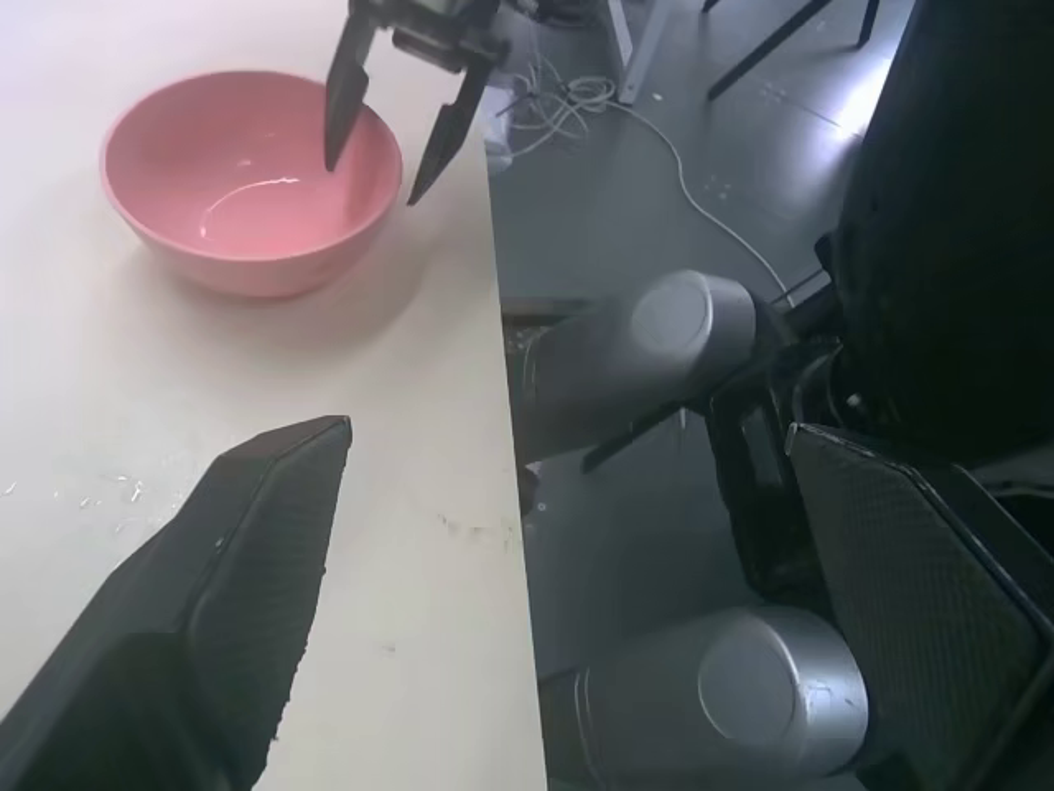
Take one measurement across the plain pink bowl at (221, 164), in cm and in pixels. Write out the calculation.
Physical size ~ 13.4 cm
Edge pixels: (122, 117), (371, 237)
Size in pixels = sqrt((371 - 122)**2 + (237 - 117)**2) = 276 px
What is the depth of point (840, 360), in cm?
41.0
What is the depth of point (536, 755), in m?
0.273
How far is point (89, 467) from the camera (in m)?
0.301
